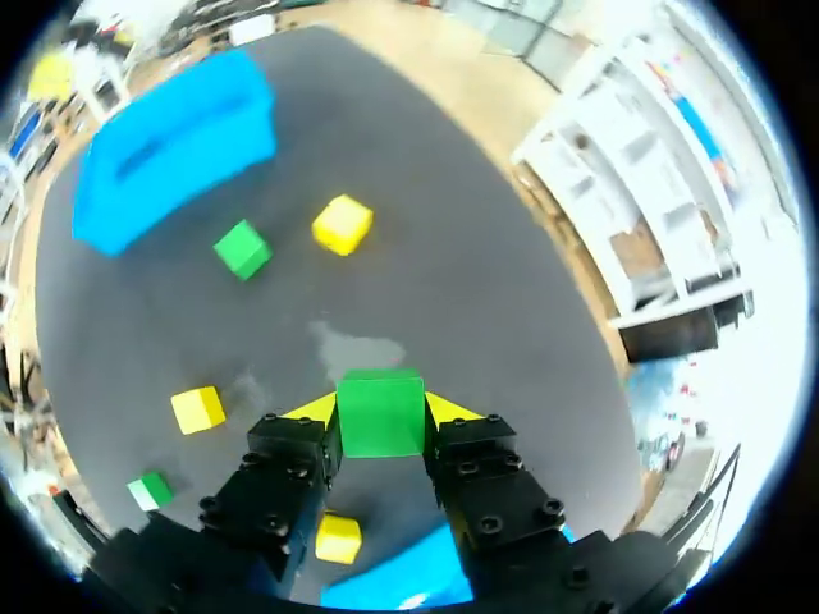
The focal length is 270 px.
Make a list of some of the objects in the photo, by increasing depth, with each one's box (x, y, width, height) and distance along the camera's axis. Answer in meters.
- yellow cube: [170, 386, 55, 49], 0.148 m
- yellow cube: [312, 194, 62, 62], 0.201 m

